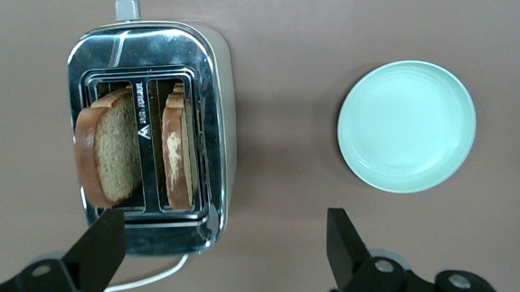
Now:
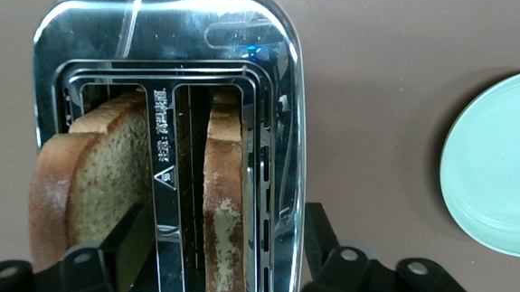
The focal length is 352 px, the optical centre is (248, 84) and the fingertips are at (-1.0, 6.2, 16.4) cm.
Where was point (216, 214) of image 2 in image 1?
[168, 140]
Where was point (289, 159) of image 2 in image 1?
[212, 116]
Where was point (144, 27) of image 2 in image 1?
[128, 50]
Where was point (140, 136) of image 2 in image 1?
[129, 113]
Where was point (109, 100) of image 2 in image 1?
[110, 92]
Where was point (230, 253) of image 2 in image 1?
[176, 158]
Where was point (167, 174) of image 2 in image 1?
[146, 130]
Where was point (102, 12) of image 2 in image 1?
[106, 42]
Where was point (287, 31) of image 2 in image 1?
[206, 49]
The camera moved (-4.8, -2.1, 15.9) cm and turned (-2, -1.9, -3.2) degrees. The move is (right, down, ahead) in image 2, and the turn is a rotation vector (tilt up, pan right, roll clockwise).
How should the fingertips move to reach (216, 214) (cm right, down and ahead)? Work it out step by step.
Same point in image 1: (168, 140)
Lens distortion: small
Without the rotation = (168, 140) rotated by (2, 1.9, 3.2) degrees = (178, 123)
Shift in y = 123 − 214 = -91 px
Pixels from centre = 123 − 84 = 39 px
Depth = (focal length × move down − pixels from centre × move ahead) / shift = (352 × (-2.1) − 39 × 15.9) / (-91) = (-739.2 − 620.1) / (-91) = -1359.3 / (-91) = 14.9 cm
Right of the camera = (x − centre x) × depth / focal length = (216 − 248) × 14.9 / 352 = -1.4 cm
Down from the camera = (y − centre y) × depth / focal length = (214 − 84) × 14.9 / 352 = 5.5 cm
From the fingertips = (right, down, depth) − fingertips = (-1.4, 5.5, 14.9) − (-1.0, 6.2, 16.4) = (-0.4, -0.7, -1.5) cm
Would closing now pinch that exact spot? yes
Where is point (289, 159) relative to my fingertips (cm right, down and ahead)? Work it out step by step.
Same point in image 1: (212, 116)
Lens distortion: small
Without the rotation = (212, 116) rotated by (2, 1.9, 3.2) degrees = (222, 102)
Shift in x = 222 − 289 = -67 px
Pixels from centre = 222 − 248 = -26 px
Depth = (focal length × move right − pixels from centre × move ahead) / shift = (352 × (-4.8) − (-26) × 15.9) / (-67) = (-1689.6 − (-413.4)) / (-67) = -1276.2 / (-67) = 19.0 cm
Right of the camera = (x − centre x) × depth / focal length = (289 − 248) × 19.0 / 352 = 2.2 cm
Down from the camera = (y − centre y) × depth / focal length = (159 − 84) × 19.0 / 352 = 4.0 cm
From the fingertips = (right, down, depth) − fingertips = (2.2, 4.0, 19.0) − (-1.0, 6.2, 16.4) = (3.2, -2.2, 2.6) cm
Would closing now pinch that exact spot? no
